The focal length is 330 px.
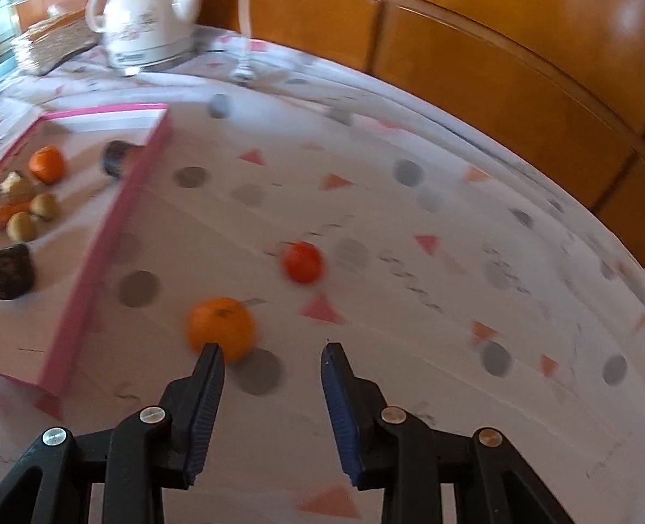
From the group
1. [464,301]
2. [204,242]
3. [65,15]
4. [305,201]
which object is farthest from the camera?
[65,15]

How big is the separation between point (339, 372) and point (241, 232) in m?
0.184

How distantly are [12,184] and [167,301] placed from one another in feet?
0.667

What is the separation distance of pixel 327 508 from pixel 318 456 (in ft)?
0.112

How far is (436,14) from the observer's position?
12.65 inches

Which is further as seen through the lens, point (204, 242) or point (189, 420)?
point (204, 242)

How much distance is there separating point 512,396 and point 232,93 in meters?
0.411

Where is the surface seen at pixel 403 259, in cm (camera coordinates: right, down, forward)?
(7.0, -0.2, 28.0)

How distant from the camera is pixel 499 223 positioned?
1.053ft

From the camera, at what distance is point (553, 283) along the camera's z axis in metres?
0.284

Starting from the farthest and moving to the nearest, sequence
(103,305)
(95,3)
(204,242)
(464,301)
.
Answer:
(95,3) → (464,301) → (204,242) → (103,305)

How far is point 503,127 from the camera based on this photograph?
1.247ft

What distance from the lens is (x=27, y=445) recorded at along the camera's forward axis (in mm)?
126

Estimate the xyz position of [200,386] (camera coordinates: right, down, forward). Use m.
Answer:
(-0.034, 0.036, 0.087)

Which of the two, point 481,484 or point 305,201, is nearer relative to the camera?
point 481,484

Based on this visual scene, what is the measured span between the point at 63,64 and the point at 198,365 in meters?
0.724

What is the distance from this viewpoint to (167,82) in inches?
14.18

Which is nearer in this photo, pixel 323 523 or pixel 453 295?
pixel 323 523

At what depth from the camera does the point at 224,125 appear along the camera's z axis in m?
0.334

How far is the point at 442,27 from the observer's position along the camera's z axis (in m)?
0.329

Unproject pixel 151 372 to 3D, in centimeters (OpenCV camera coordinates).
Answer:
(-10.5, 7.0, 18.1)

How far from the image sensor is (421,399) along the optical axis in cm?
21.2

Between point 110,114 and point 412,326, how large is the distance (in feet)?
1.236
